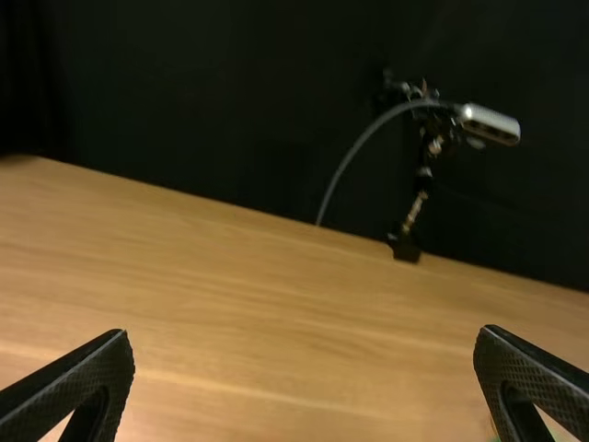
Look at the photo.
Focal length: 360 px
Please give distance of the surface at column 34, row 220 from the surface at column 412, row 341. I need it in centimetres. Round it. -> 51 centimetres
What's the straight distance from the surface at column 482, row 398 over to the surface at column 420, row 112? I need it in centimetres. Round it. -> 38 centimetres
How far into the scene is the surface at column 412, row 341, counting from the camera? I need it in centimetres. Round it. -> 46 centimetres
